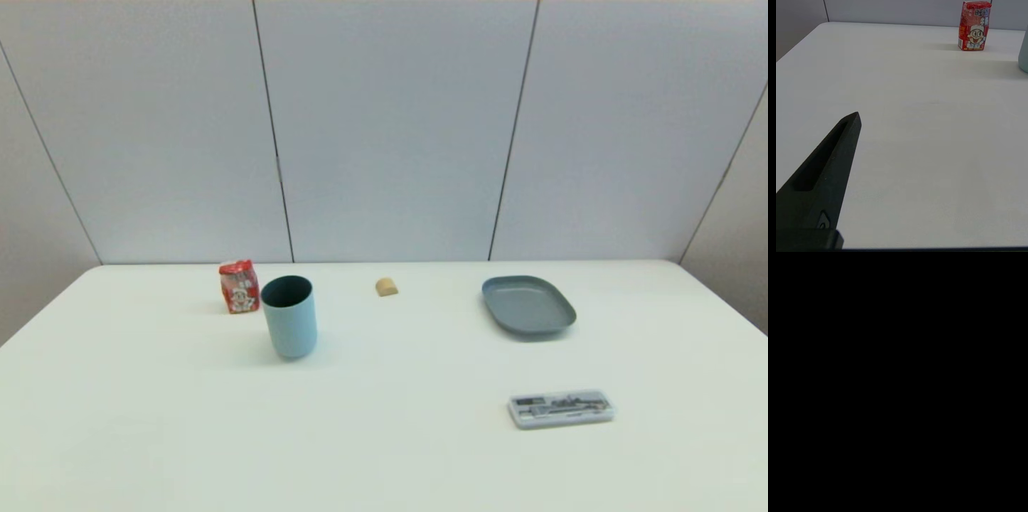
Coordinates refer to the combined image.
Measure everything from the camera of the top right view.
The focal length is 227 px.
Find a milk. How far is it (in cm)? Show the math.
Pixel: (974, 25)
Edge pixels: (960, 23), (988, 26)
Apparent size = sqrt((988 - 960)^2 + (26 - 23)^2) = 28 px
Real size ≈ 5.8 cm
Distance = focal length * real size / apparent size = 227 * 5.8 / 28 = 47.0 cm
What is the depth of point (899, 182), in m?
0.22
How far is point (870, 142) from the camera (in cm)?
25.7
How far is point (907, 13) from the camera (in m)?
0.56
